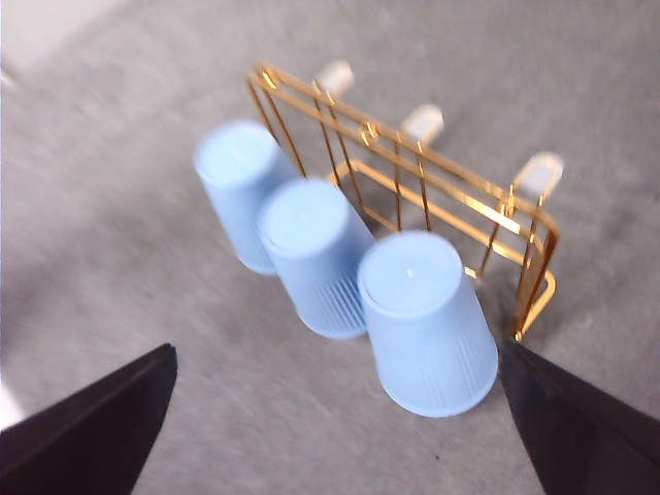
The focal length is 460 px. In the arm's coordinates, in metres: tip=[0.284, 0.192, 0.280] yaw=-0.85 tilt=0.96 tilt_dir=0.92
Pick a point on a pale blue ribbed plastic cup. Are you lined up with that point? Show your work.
Pale blue ribbed plastic cup: at (434, 348)
Spot straight below the gripper: (433, 474)
Error right in the picture ≈ 0.017 m
Error up in the picture ≈ 0.049 m
Picture right, in the arm's axes = (cos(yaw), sin(yaw)) = (cos(-0.85), sin(-0.85)) = (0.660, -0.751)
Picture up, in the arm's axes = (-sin(yaw), cos(yaw)) = (0.751, 0.660)
Move = error right * picture right + error up * picture up = 0.017 * (0.660, -0.751) + 0.049 * (0.751, 0.660) = (0.048, 0.020) m
Goal = tip + move = (0.284, 0.192) + (0.048, 0.020) = (0.332, 0.212) m
Distance to move = sqrt(0.048^2 + 0.020^2) = 0.052 m
Lined up (within 0.02 m)? 0.052 >= 0.02, so no
